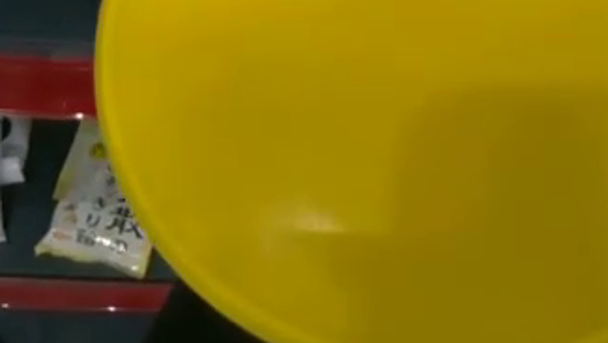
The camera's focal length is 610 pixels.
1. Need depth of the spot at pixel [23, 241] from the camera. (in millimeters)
Around 780mm.
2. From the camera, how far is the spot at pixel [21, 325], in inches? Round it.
Around 45in.
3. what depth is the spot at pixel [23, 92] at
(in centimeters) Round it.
Around 39cm.
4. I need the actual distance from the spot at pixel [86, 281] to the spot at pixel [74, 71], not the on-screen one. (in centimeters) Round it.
Around 44cm.
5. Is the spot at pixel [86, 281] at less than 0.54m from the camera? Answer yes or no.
No.
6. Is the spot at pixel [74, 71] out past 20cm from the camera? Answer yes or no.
Yes.
